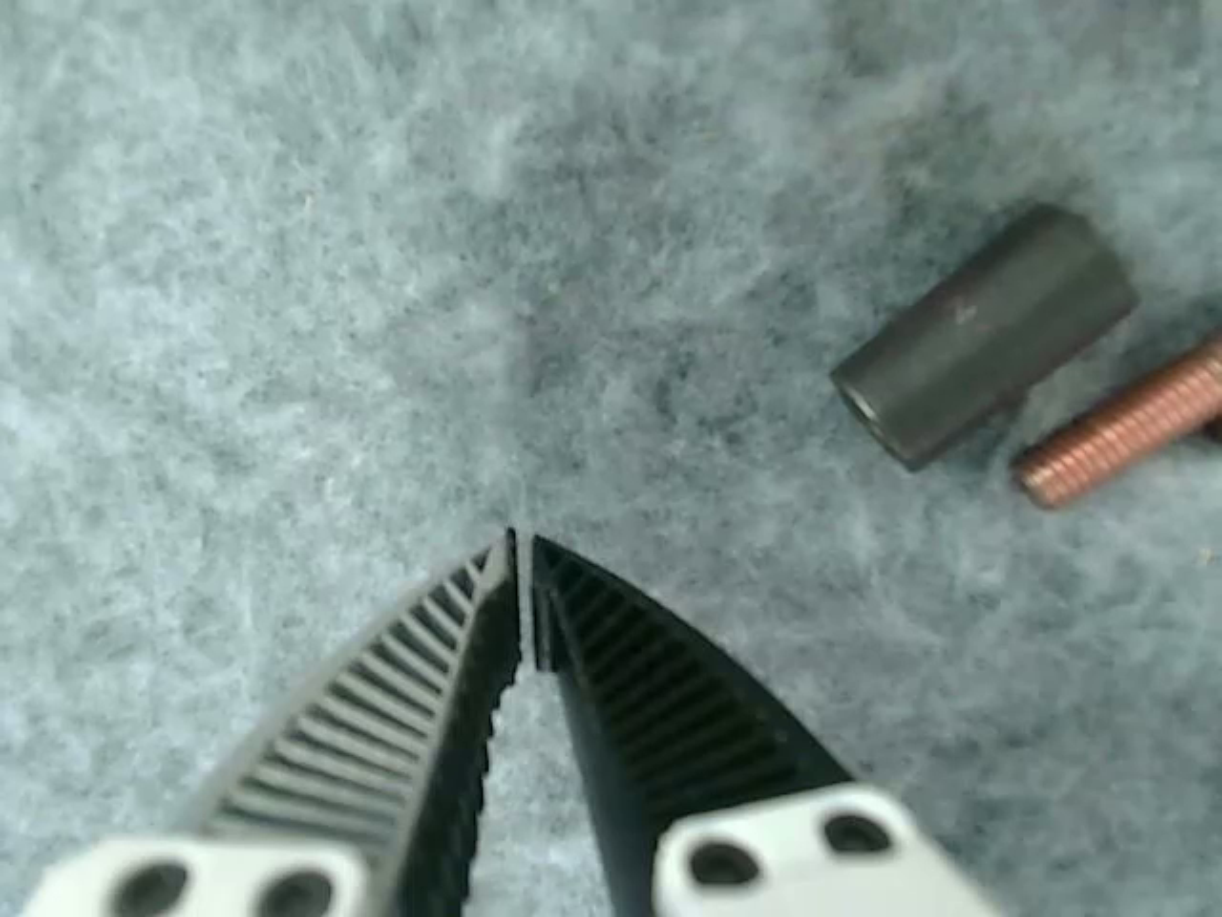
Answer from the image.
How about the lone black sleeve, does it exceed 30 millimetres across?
No
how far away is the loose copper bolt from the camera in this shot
Roughly 114 millimetres from the viewpoint.
